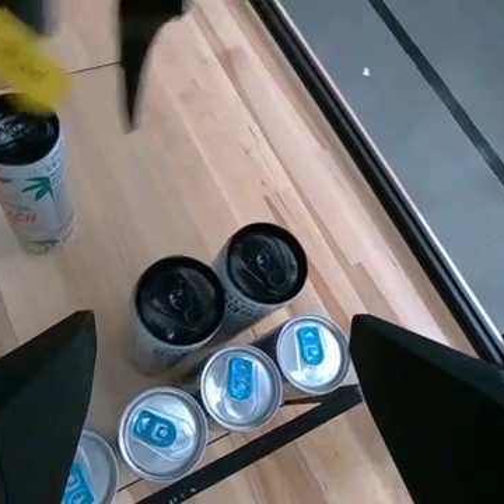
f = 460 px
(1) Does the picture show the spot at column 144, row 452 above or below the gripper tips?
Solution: below
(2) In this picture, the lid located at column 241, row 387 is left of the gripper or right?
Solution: right
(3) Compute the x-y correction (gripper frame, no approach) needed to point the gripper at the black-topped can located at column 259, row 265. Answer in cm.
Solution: right: 3.2 cm; down: 5.3 cm
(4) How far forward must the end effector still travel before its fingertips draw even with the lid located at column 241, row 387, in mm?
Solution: 136 mm
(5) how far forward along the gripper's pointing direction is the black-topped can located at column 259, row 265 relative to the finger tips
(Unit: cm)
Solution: 17.0 cm
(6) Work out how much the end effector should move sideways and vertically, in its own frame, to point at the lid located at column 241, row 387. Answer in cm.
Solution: right: 2.0 cm; down: 12.0 cm
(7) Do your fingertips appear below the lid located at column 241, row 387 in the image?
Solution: no
